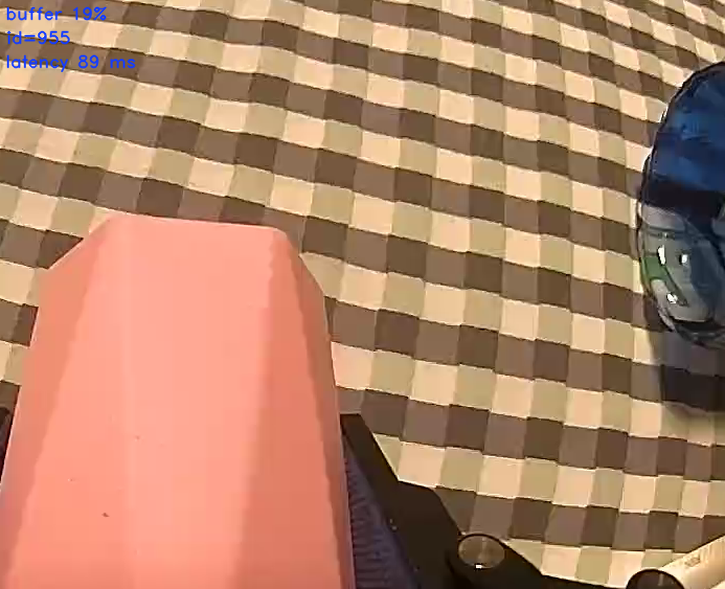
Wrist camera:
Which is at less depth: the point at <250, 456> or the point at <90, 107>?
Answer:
point at <250, 456>
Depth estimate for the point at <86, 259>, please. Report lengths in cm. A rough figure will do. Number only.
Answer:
9
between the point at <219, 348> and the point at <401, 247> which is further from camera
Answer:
point at <401, 247>
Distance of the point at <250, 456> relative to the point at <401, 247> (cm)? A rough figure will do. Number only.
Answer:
8
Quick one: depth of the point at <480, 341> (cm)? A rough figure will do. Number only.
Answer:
15
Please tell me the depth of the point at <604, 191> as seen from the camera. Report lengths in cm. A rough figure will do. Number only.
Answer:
17
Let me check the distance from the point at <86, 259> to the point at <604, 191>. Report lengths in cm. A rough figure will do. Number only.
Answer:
14
